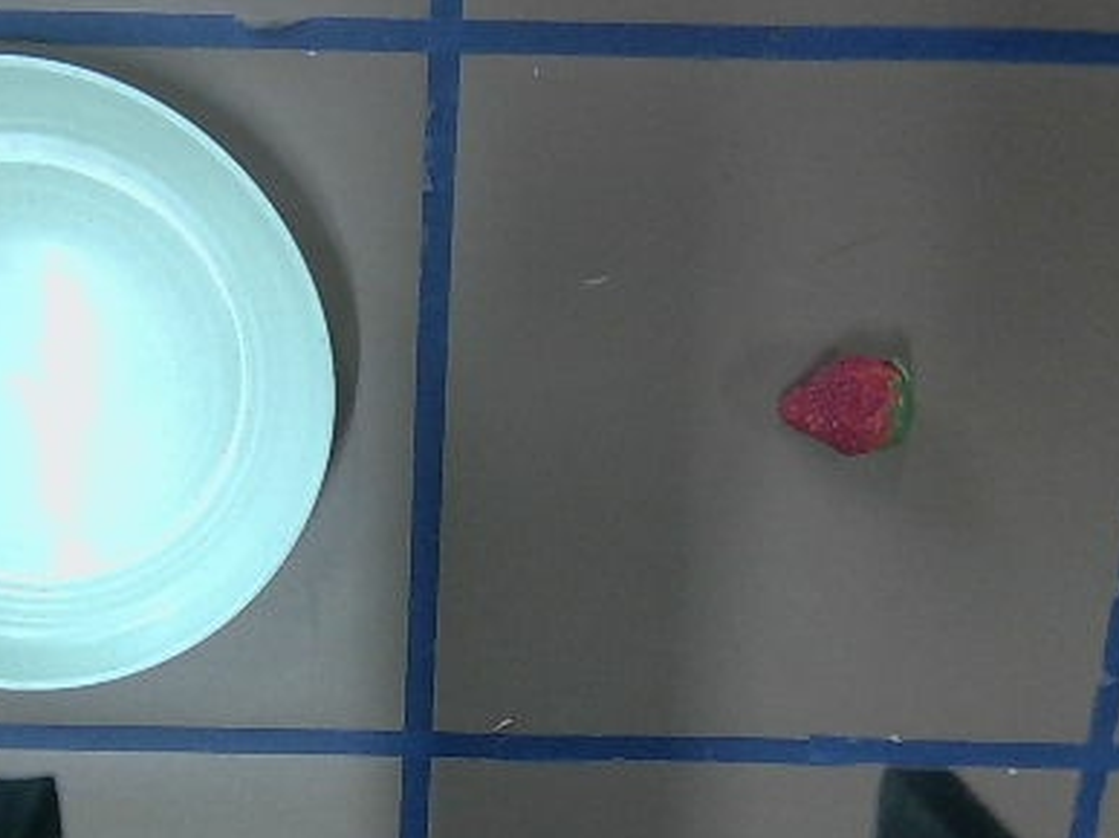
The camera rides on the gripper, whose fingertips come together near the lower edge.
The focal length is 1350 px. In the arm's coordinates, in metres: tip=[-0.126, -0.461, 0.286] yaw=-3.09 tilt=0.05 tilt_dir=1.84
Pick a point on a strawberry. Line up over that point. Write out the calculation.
Strawberry: pixel (851, 403)
Where the gripper would land: (415, 371)
Offset right in the picture ≈ 0.133 m
Offset up in the picture ≈ -0.008 m
Picture right, in the arm's axes = (cos(yaw), sin(yaw)) = (cos(-3.09), sin(-3.09)) = (-0.999, -0.052)
Picture up, in the arm's axes = (-sin(yaw), cos(yaw)) = (0.052, -0.999)
Move = offset right × picture right + offset up × picture up = 0.133 × (-0.999, -0.052) + (-0.008) × (0.052, -0.999) = (-0.133, 0.001) m
Target = tip + move = (-0.126, -0.461) + (-0.133, 0.001) = (-0.259, -0.460) m
Length of the move = √((-0.133)² + 0.001²) = 0.133 m
Lined up to begin with (within 0.02 m)? 0.133 ≥ 0.02, so no
